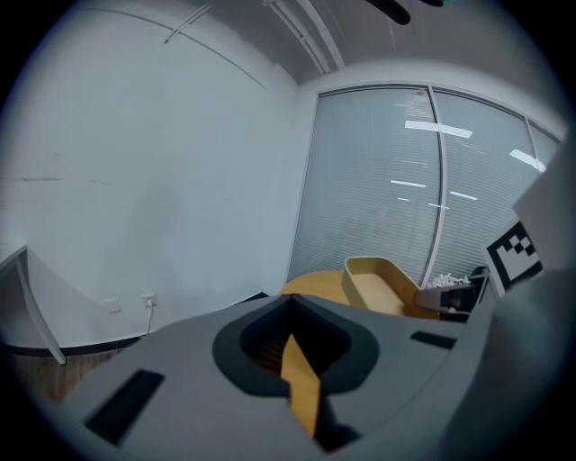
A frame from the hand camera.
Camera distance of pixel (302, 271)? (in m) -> Close to 1.125 m.
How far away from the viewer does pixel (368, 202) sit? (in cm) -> 84.7 cm from the camera.
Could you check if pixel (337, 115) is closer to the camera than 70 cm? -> No
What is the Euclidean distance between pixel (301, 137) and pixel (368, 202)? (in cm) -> That's roughly 81.7 cm.
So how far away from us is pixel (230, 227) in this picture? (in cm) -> Pixel (230, 227) sits about 90.9 cm away.
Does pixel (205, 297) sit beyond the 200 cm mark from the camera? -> No
